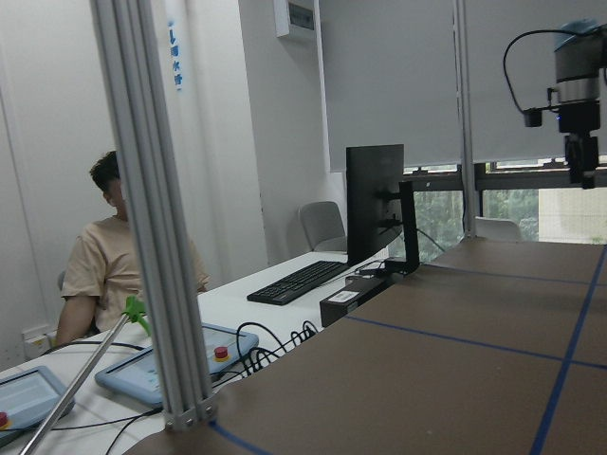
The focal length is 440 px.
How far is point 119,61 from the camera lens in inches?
18.83

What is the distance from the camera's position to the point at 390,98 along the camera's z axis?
2835mm

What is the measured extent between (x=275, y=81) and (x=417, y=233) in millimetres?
1578

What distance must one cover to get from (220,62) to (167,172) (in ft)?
7.121

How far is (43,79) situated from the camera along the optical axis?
6.755ft

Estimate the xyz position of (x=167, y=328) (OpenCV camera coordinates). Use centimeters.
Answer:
(-16.6, 12.1, 53.5)

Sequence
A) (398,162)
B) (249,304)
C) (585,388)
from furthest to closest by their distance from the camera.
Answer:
(398,162) > (249,304) > (585,388)

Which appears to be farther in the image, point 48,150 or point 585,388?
point 48,150

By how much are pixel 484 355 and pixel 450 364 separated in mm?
62

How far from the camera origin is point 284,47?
265.2 cm

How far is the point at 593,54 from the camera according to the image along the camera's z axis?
80.7 cm

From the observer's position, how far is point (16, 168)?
1963 millimetres

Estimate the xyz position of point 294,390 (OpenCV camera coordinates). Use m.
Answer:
(-0.013, 0.232, 0.636)

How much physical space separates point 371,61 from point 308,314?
7.117 feet

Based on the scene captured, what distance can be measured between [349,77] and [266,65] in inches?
26.22

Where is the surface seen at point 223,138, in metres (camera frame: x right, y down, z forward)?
(-0.469, -0.531, 2.579)

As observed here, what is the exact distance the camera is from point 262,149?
2511 millimetres

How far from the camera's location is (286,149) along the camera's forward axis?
2.677 meters

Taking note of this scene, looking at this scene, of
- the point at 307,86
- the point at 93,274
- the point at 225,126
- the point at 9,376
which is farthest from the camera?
the point at 307,86

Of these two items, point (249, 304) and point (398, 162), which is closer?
point (249, 304)

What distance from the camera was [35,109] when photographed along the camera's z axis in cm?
203.2

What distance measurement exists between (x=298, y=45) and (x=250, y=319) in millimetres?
2115

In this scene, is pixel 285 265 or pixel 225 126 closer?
pixel 285 265
